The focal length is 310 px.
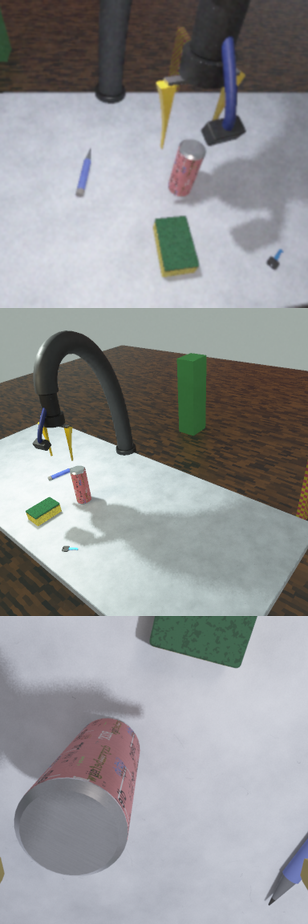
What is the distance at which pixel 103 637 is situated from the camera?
233 mm

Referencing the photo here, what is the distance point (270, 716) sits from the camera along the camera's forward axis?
0.254m

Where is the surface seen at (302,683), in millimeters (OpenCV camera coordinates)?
(118, -68, 245)

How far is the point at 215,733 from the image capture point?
10.23 inches

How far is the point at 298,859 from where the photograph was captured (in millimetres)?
292

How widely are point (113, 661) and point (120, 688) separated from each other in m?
0.021

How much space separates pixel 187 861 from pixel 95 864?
17.9cm

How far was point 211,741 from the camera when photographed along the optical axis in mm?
262

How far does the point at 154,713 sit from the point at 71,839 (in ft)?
0.468

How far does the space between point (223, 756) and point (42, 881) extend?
8.72 inches

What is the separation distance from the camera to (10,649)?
23.6 cm

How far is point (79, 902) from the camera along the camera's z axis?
328mm

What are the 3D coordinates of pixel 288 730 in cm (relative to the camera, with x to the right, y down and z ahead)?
(11.3, -3.3, 25.9)

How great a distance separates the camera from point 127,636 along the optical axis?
0.763 ft

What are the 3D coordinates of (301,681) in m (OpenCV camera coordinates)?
(0.117, -0.070, 0.244)

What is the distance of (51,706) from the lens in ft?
0.827
